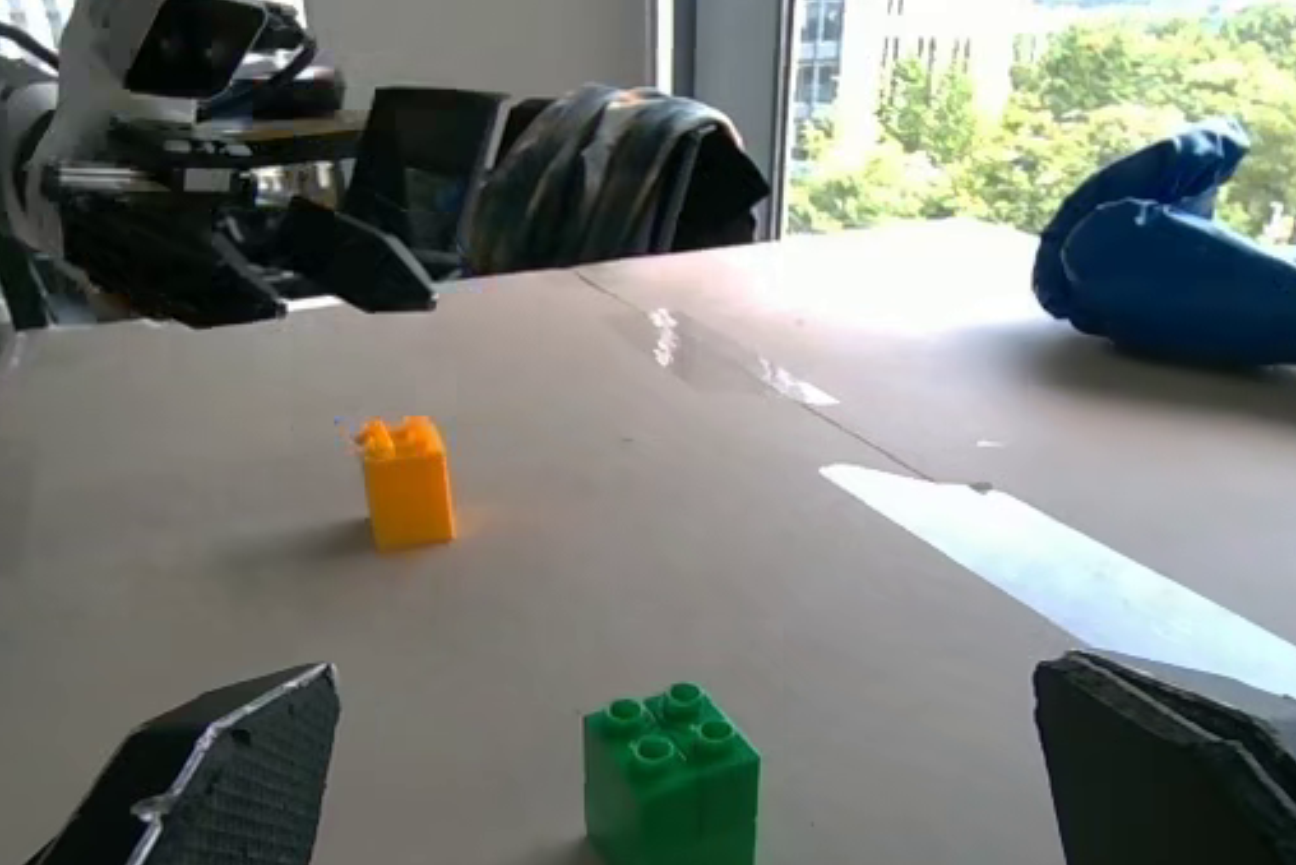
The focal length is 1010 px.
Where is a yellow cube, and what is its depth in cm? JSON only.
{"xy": [406, 465], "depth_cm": 37.0}
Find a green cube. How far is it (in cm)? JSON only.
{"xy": [674, 771], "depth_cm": 21.8}
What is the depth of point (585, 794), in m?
0.246
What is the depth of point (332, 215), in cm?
38.5
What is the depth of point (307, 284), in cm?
41.1
